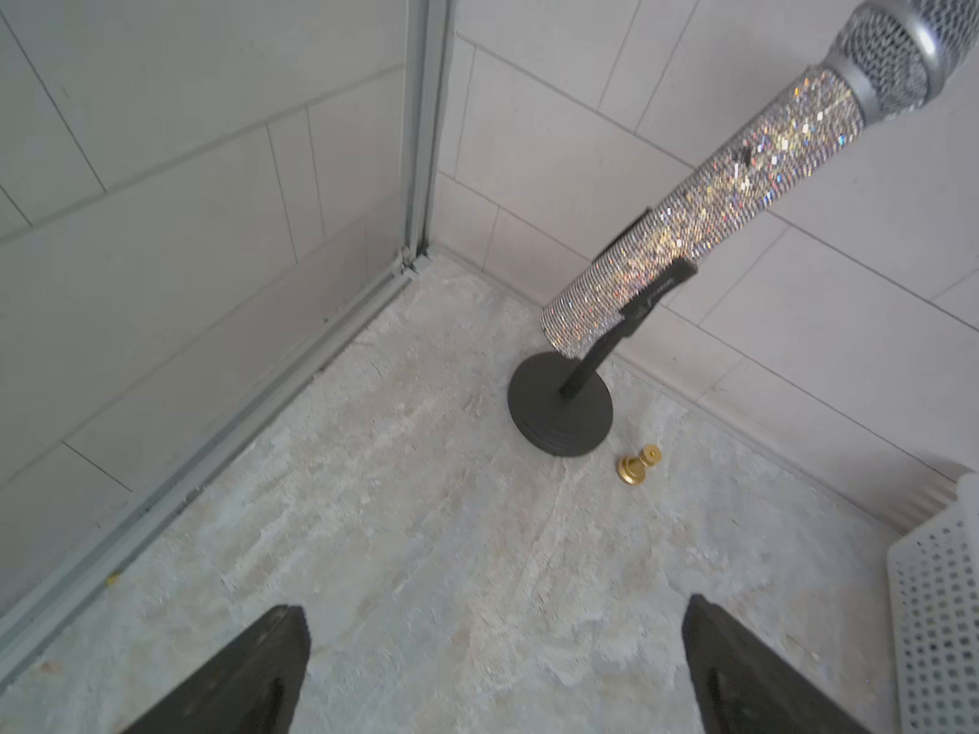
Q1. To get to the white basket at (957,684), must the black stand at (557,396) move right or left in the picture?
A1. right

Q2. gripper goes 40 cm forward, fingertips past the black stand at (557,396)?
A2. yes

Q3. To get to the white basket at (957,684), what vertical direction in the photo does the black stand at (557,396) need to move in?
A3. down

